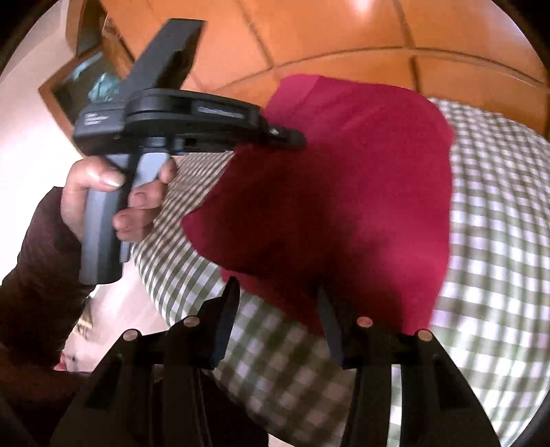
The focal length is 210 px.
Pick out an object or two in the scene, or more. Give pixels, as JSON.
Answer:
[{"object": "garment", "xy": [343, 179]}, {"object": "checked cloth", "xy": [498, 240]}]

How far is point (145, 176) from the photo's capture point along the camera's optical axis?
4.31 inches

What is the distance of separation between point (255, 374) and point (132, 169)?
17.9 cm

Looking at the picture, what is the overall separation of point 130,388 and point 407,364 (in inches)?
3.60

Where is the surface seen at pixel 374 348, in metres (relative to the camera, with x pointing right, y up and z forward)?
(0.033, -0.038, 0.056)

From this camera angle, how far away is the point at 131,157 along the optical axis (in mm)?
101

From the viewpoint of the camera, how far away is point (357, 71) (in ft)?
1.271

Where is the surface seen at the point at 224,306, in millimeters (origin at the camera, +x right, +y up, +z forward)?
(-21, -33, 90)

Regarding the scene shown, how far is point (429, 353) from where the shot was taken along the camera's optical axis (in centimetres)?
5.1

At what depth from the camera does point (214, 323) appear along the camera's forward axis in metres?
0.076

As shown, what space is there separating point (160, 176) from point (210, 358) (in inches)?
4.06

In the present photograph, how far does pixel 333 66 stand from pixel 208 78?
1.478 feet

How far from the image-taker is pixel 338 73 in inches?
16.57

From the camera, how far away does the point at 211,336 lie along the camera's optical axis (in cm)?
6.9

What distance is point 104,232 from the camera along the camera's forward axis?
0.336ft
